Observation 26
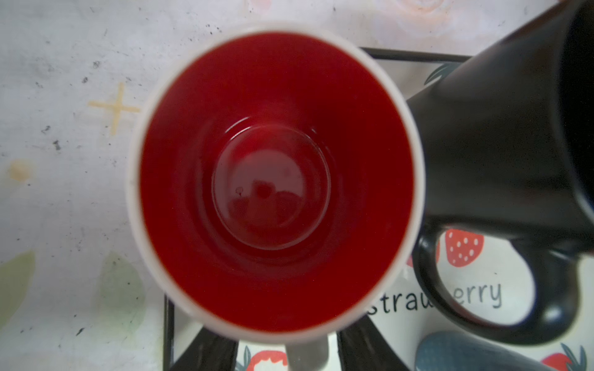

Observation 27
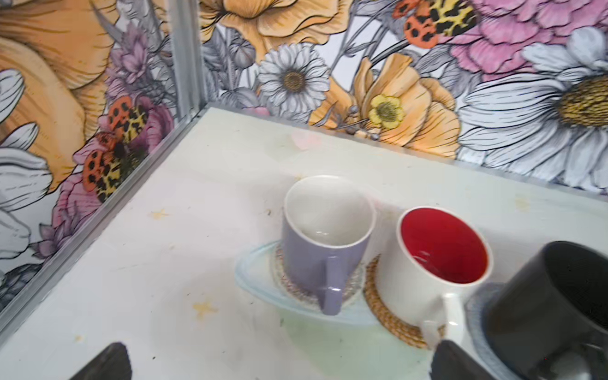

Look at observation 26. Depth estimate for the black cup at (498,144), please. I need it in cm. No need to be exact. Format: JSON {"value_cm": 6}
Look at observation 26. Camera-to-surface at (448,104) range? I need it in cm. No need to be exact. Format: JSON {"value_cm": 9}
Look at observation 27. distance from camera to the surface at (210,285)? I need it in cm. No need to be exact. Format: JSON {"value_cm": 32}
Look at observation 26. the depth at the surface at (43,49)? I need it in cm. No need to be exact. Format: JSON {"value_cm": 13}
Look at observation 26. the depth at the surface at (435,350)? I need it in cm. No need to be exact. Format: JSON {"value_cm": 13}
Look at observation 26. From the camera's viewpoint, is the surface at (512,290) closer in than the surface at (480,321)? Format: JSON {"value": false}
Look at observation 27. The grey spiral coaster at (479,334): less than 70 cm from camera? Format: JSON {"value": true}
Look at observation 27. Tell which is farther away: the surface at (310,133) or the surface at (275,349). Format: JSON {"value": "surface at (310,133)"}
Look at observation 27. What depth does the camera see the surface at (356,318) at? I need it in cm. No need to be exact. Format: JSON {"value_cm": 32}
